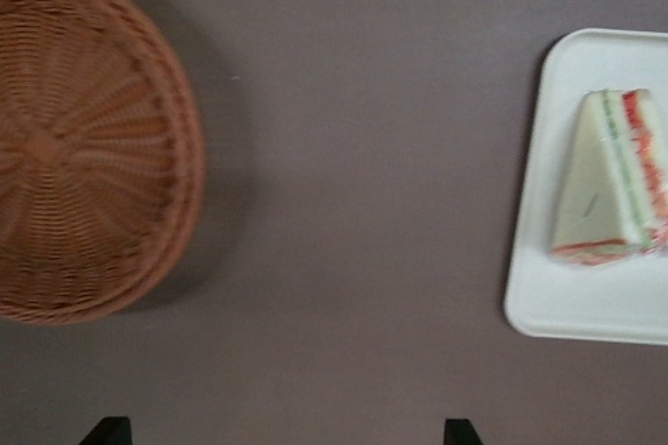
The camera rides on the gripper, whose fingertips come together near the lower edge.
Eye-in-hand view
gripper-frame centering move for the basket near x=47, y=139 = left by 230 mm; up by 103 mm
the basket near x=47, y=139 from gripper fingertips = 400 mm
